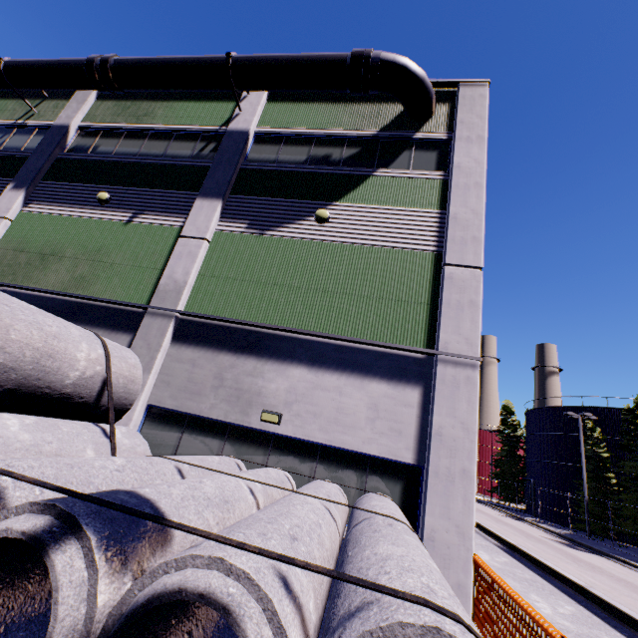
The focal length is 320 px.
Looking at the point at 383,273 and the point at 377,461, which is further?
the point at 383,273

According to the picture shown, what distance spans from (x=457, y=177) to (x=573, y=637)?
11.8 meters

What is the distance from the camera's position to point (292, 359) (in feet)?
27.1

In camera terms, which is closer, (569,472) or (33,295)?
(33,295)

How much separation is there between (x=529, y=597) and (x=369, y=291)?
10.0m

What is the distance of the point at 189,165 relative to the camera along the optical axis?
38.1ft

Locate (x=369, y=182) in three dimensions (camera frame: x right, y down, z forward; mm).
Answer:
(1610, -4352, 10203)

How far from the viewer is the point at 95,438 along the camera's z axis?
5691 millimetres

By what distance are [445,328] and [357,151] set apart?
23.0 ft

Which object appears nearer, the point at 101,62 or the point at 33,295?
the point at 33,295

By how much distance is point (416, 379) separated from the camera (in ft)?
25.1

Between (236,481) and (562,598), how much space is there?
12.4 meters

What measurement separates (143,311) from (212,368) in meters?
3.00

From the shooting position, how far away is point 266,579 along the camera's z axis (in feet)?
5.60

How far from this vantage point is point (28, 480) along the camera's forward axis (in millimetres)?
2160

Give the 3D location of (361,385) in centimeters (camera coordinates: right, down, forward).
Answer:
(103, 162, 778)

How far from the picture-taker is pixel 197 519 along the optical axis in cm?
283

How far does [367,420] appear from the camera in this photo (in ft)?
24.4

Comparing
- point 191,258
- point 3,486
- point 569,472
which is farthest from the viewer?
point 569,472

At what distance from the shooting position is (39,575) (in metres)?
2.27

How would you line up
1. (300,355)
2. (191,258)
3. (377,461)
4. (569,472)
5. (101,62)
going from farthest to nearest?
(569,472) → (101,62) → (191,258) → (300,355) → (377,461)

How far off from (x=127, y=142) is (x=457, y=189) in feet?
41.7

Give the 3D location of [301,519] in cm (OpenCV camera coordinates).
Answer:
(-16, 188, 299)
